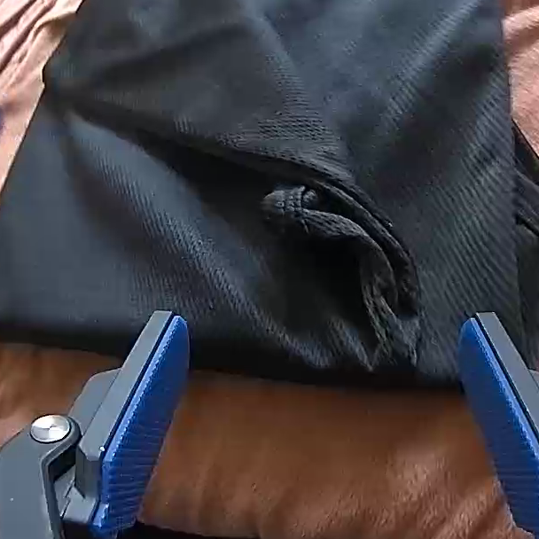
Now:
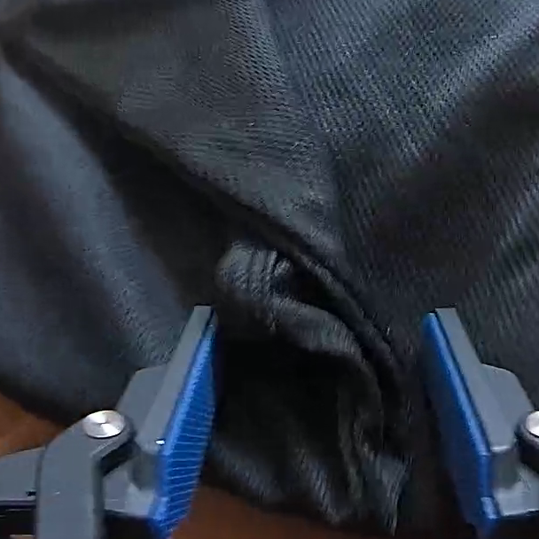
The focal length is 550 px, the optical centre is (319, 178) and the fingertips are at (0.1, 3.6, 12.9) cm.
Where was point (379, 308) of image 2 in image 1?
[383, 212]
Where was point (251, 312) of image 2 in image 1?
[288, 221]
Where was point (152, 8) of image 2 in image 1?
[190, 52]
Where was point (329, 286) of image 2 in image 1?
[344, 199]
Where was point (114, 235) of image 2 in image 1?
[185, 213]
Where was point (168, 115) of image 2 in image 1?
[215, 121]
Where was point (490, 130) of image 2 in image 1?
[451, 83]
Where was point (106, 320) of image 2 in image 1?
[182, 266]
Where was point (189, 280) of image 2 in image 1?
[247, 227]
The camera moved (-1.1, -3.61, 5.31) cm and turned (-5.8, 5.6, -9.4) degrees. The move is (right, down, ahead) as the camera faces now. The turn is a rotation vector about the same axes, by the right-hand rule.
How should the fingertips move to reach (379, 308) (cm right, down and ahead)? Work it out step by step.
Match in image 1: (383, 212)
Lens distortion: small
Without the rotation = (383, 212) rotated by (5.8, -5.6, 9.4) degrees = (327, 162)
Shift in y = 162 - 308 = -146 px
Pixels from centre = 162 - 178 = -16 px
Depth = (focal length * move down - pixels from centre * move ahead) / shift = (550 * (-3.61) - (-16) * 5.31) / (-146) = (-1985.5 - (-84.96)) / (-146) = -1900.54 / (-146) = 13.0 cm
Right of the camera ~ 1.5 cm
Down from the camera ~ 3.2 cm
Offset = (right, down, depth) - fingertips = (1.5, 3.2, 13.0) - (0.1, 3.6, 12.9) = (1.4, -0.4, 0.1) cm
Would the fingertips close on that exact spot? yes
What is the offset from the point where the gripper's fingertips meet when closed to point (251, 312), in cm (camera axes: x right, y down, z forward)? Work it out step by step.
Match in image 1: (288, 221)
Lens distortion: small
Without the rotation = (288, 221) rotated by (5.8, -5.6, 9.4) degrees = (232, 155)
Shift in y = 155 - 312 = -157 px
Pixels from centre = 155 - 178 = -23 px
Depth = (focal length * move down - pixels from centre * move ahead) / shift = (550 * (-3.61) - (-23) * 5.31) / (-157) = (-1985.5 - (-122.13)) / (-157) = -1863.37 / (-157) = 11.9 cm
Right of the camera = (x - centre x) * depth / focal length = (251 - 319) * 11.9 / 550 = -1.5 cm
Down from the camera = (y - centre y) * depth / focal length = (312 - 178) * 11.9 / 550 = 2.9 cm
Offset = (right, down, depth) - fingertips = (-1.5, 2.9, 11.9) - (0.1, 3.6, 12.9) = (-1.6, -0.7, -1.0) cm
Would the fingertips close on that exact spot? yes
